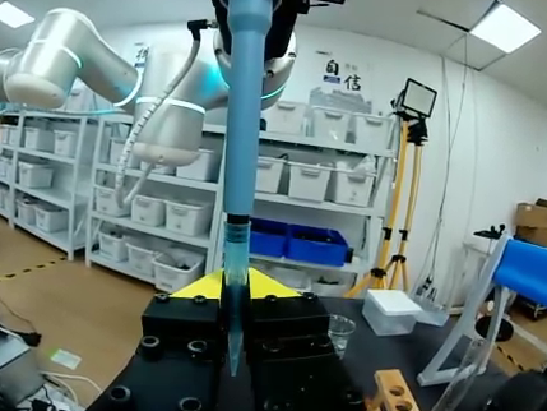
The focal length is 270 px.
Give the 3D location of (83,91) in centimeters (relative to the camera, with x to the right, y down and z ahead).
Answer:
(-171.7, -100.8, 183.8)

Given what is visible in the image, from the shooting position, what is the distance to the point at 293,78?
229.2 centimetres

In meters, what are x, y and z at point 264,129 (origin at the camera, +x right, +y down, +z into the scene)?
(-0.062, -0.572, 1.982)

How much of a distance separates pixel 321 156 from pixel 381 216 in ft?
2.413

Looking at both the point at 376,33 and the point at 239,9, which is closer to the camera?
the point at 239,9

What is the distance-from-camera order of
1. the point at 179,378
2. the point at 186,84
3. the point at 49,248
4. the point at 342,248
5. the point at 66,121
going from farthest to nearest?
1. the point at 66,121
2. the point at 49,248
3. the point at 342,248
4. the point at 186,84
5. the point at 179,378

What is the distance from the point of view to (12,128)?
1979mm

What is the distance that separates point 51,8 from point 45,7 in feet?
0.332

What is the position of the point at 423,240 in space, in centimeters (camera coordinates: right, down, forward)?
(147.2, 37.8, 232.2)

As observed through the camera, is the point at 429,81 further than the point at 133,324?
Yes

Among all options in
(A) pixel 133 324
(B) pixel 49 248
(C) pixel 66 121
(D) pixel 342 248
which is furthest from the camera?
(C) pixel 66 121

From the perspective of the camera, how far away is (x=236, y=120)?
8.0cm

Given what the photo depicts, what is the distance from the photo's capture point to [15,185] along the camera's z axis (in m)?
1.986

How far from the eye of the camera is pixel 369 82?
2.264 m

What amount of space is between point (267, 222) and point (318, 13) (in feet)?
6.513

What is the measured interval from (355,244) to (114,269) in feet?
7.243

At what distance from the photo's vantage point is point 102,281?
1839 mm

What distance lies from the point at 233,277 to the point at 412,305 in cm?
59.4

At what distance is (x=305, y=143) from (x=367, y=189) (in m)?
0.534

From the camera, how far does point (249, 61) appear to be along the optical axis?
0.077 metres

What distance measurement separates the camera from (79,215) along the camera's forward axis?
2.112 metres

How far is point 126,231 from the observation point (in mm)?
2191

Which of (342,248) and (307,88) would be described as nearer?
(342,248)
